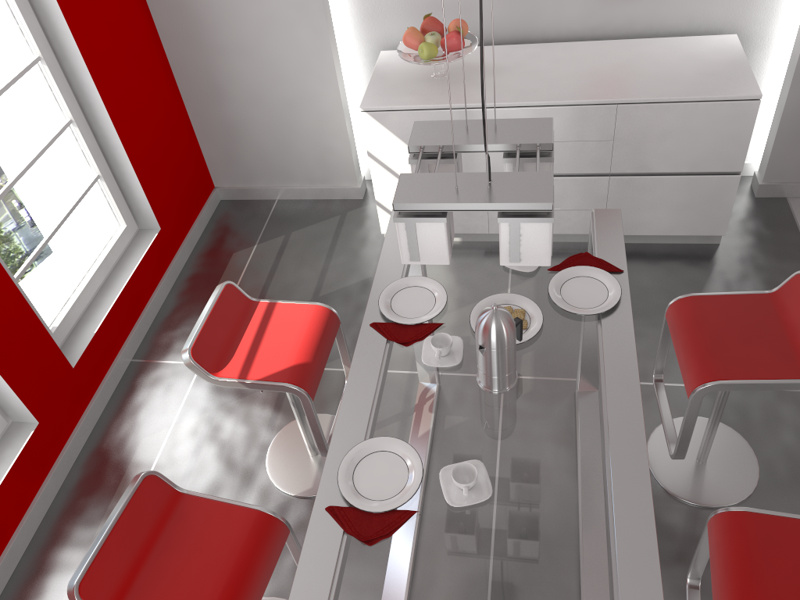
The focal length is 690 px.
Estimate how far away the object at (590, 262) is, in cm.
219.7
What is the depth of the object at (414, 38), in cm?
337.9
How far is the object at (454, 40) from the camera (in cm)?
330.2
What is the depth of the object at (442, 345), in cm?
197.5
